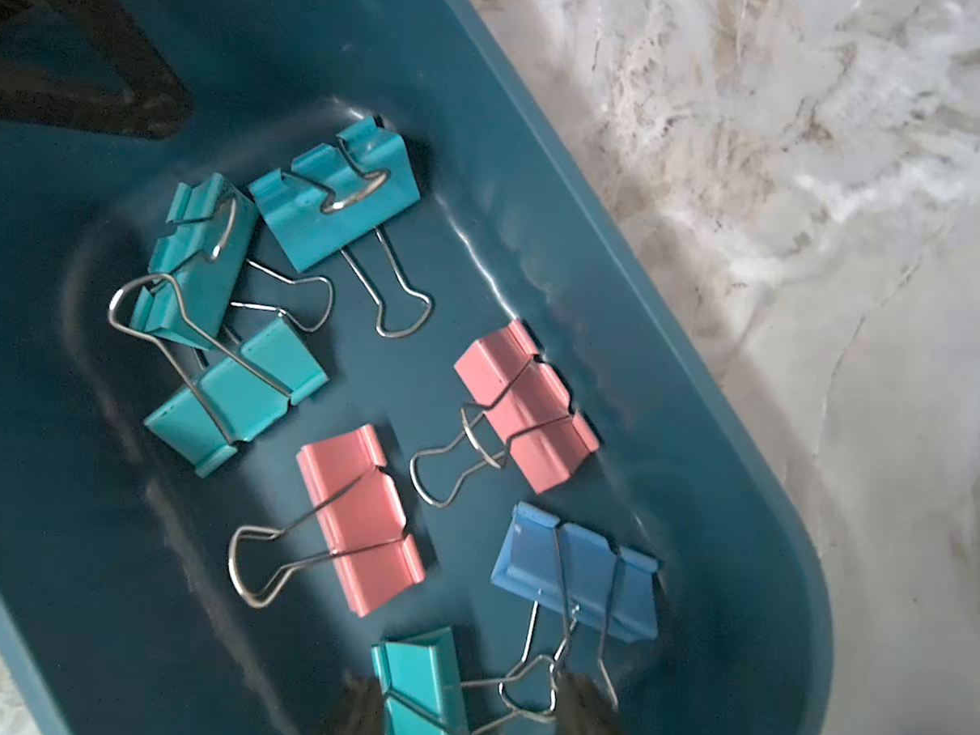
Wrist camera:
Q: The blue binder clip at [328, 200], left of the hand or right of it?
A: left
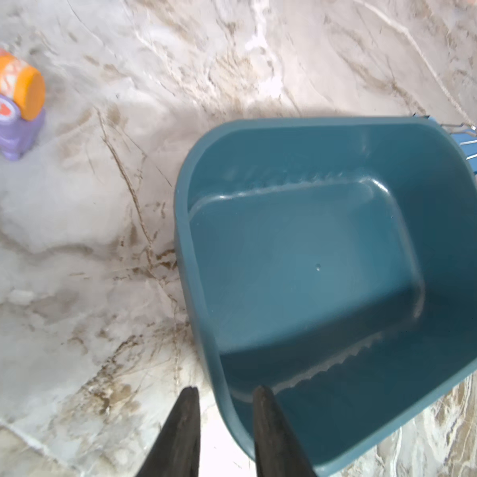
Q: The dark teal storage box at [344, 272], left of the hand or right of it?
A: right
